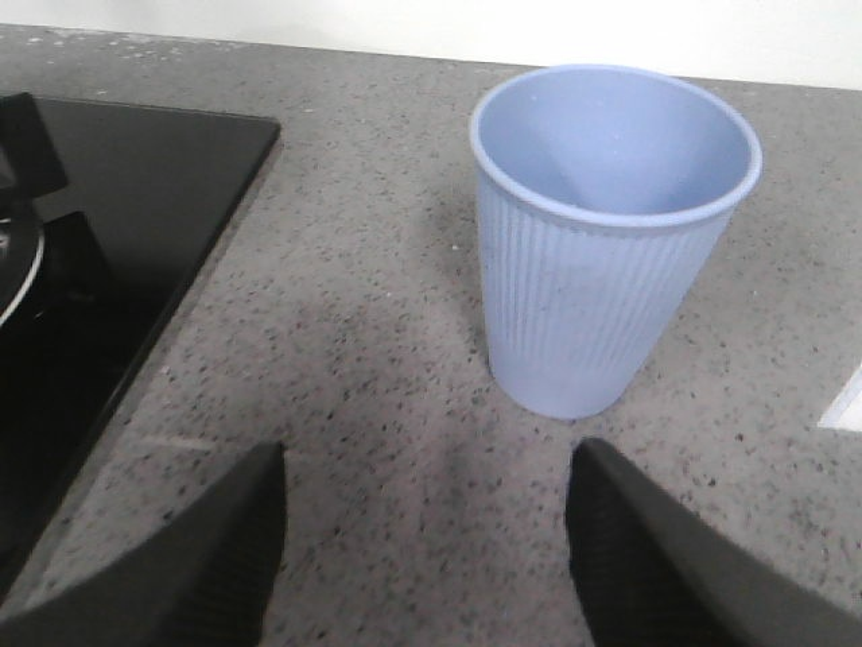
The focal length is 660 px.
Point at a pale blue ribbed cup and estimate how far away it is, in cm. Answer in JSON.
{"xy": [614, 171], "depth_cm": 23.6}
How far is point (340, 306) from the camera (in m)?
0.292
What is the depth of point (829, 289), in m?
0.303
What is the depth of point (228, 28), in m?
0.463
